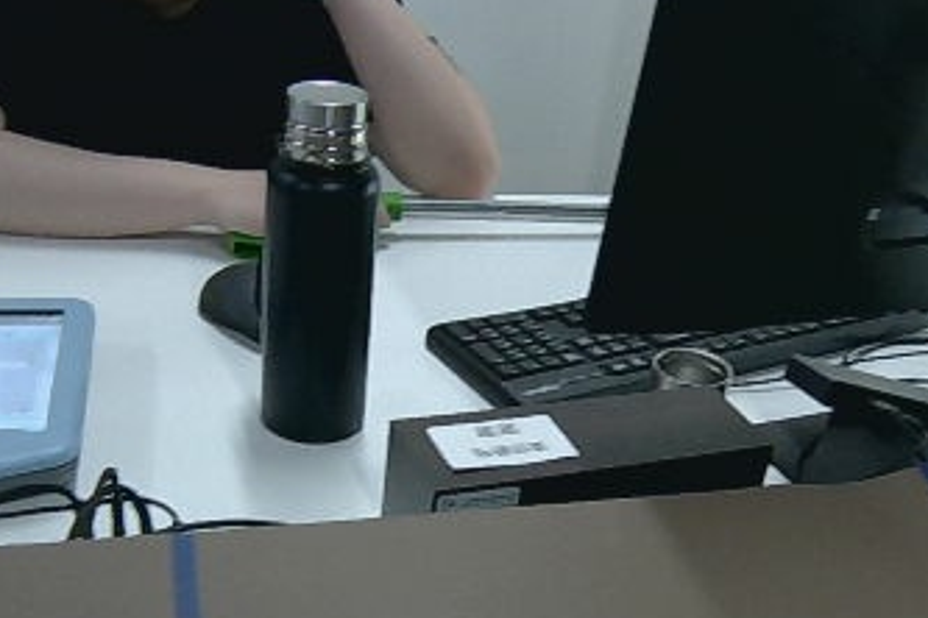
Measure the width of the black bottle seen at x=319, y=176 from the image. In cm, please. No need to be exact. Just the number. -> 7
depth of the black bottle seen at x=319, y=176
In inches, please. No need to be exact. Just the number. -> 30
